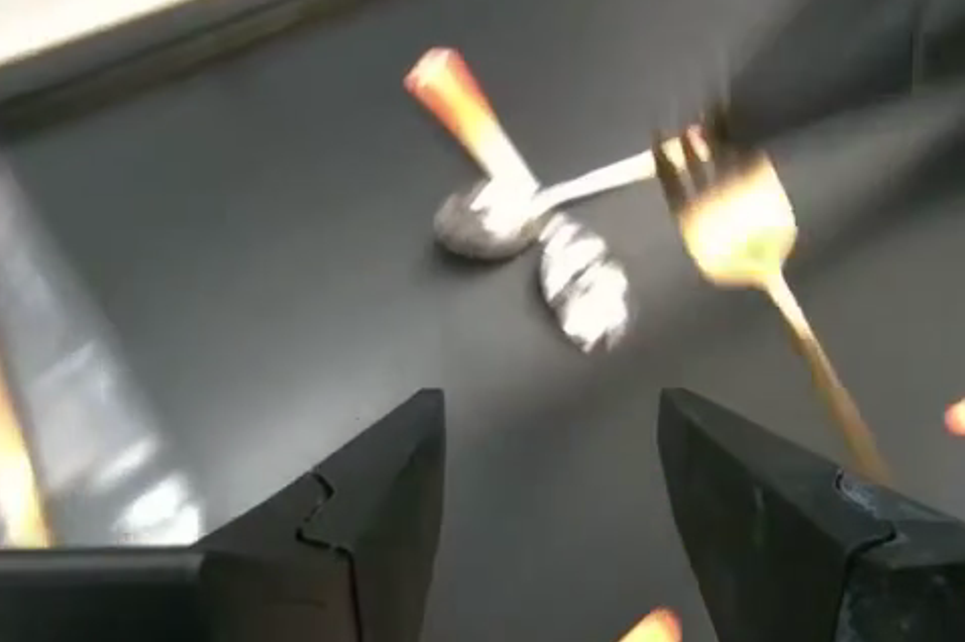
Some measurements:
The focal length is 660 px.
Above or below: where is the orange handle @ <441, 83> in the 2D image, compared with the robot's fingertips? The orange handle @ <441, 83> appears above the robot's fingertips in the 2D image.
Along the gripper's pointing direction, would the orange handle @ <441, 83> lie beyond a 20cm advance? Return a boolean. true
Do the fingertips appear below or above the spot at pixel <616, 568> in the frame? The fingertips appear above the spot at pixel <616, 568> in the frame.
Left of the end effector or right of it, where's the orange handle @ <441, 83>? I'm going with left.
